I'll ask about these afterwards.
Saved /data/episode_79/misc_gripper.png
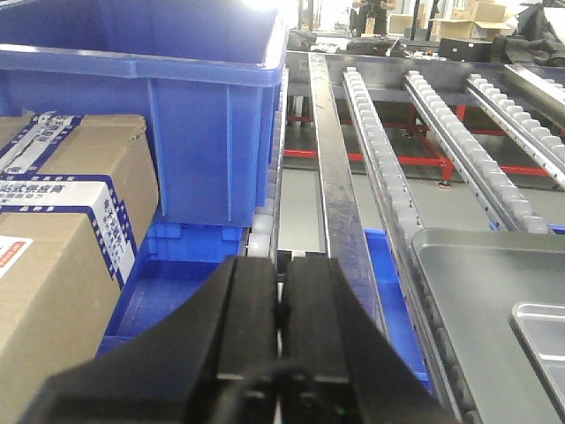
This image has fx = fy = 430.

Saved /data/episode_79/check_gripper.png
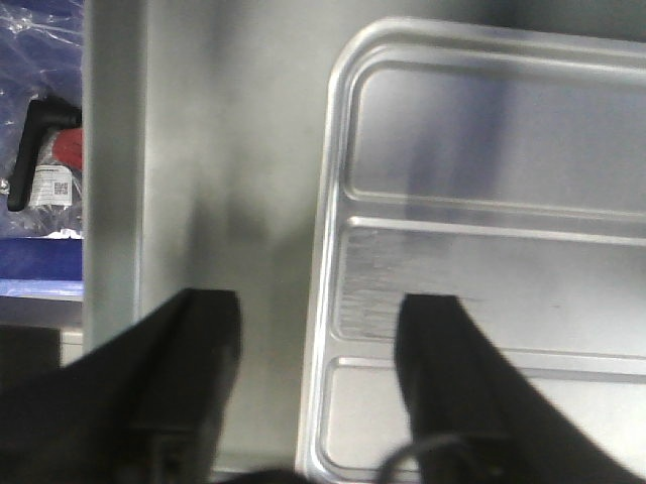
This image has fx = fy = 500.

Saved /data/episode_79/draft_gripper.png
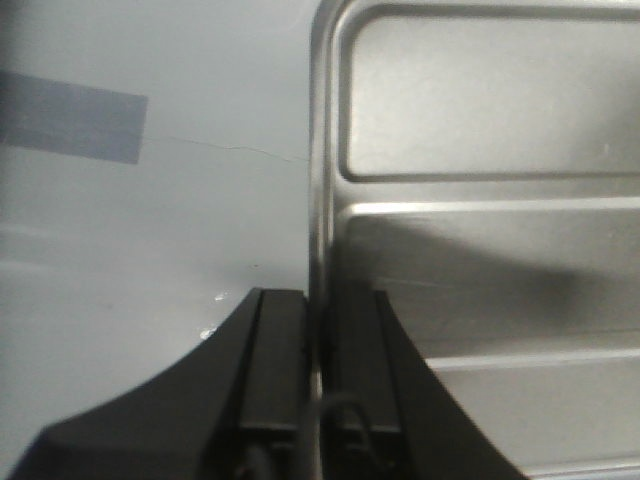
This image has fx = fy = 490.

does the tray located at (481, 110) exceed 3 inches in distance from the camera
Yep.
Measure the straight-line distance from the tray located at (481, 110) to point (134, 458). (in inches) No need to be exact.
4 inches
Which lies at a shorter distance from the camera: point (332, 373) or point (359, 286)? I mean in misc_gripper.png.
It's point (332, 373).
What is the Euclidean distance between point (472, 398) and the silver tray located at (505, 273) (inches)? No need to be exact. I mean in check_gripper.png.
I'd say 3 inches.
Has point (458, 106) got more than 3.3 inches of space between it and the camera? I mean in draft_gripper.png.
Yep.
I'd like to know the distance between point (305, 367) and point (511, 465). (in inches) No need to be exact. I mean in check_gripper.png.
~4 inches
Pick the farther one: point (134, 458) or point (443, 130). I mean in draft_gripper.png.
Farther: point (443, 130)
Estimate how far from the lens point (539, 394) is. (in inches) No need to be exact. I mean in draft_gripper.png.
Depth: 6 inches.
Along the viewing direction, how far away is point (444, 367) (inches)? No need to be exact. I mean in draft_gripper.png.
It's 6 inches away.
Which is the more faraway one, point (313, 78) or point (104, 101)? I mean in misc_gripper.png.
It's point (313, 78).
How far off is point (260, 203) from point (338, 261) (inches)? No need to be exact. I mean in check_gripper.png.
Around 1 inch.
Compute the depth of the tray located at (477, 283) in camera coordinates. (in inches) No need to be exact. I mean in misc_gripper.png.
Roughly 15 inches.
